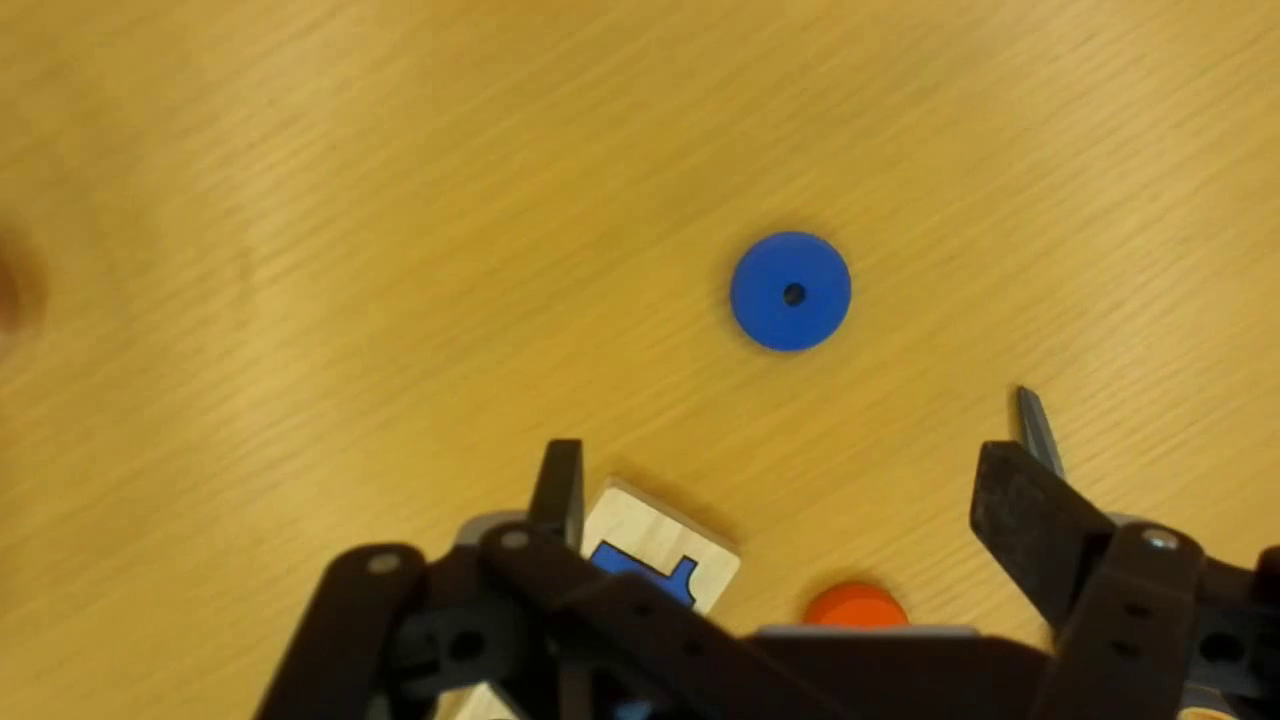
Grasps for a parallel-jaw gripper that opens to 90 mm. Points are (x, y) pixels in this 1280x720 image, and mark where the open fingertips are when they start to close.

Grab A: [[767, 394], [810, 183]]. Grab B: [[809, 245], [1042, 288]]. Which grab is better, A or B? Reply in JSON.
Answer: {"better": "A", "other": "finger_hits_object"}

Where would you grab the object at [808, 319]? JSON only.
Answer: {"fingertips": [[749, 374], [825, 204]]}

